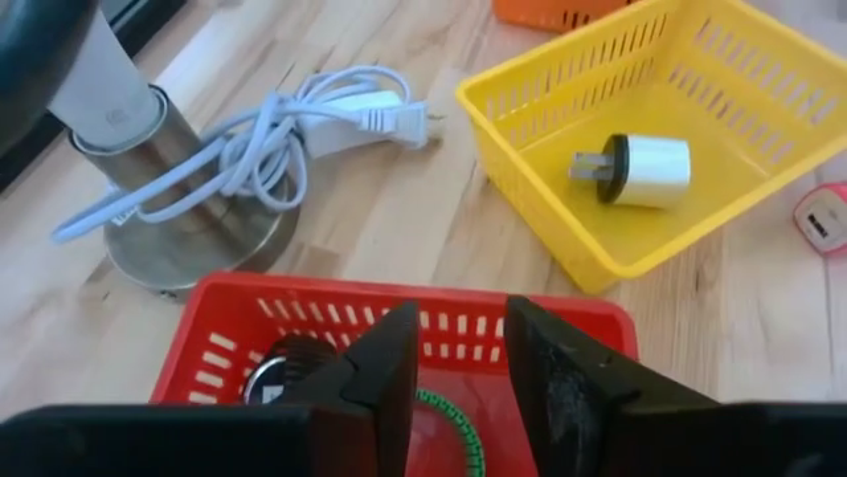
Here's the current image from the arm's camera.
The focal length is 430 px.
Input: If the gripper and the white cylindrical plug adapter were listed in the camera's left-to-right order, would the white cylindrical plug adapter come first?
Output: no
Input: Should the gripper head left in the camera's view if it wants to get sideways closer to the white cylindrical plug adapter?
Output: no
